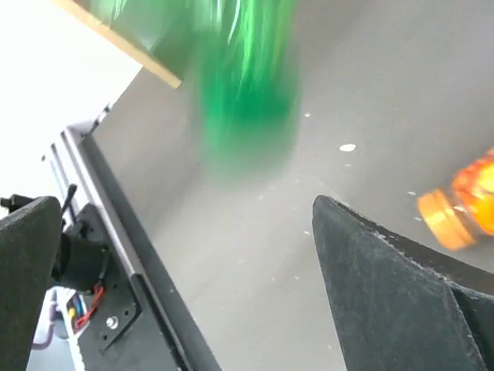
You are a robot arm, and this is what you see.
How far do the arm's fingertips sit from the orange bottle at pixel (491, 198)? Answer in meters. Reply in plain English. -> I'd put it at 0.205 m.
